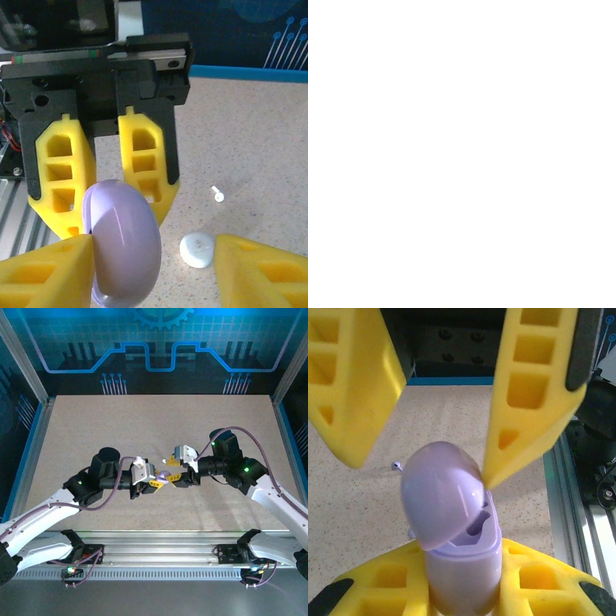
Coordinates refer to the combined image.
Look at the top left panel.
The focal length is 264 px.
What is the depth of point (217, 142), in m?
0.53
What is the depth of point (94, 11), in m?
0.07
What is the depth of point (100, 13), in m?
0.08
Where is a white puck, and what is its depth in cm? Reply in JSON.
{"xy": [196, 249], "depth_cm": 35.3}
